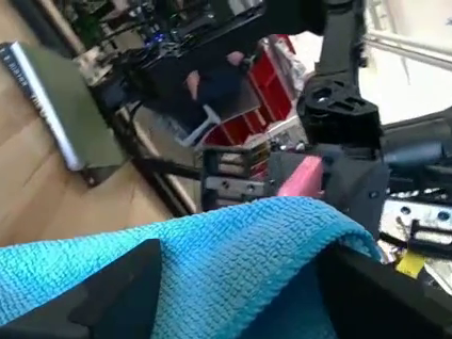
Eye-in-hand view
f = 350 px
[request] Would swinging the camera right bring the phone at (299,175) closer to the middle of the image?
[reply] Yes
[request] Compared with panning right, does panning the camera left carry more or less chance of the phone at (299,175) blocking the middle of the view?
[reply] Less
